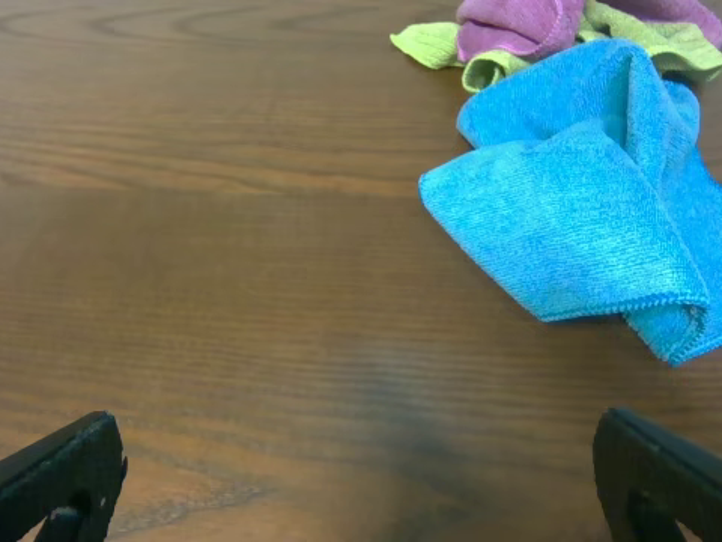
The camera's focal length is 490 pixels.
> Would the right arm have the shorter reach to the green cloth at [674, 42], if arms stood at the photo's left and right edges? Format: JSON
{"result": "yes"}
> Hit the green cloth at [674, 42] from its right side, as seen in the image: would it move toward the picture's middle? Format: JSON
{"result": "yes"}
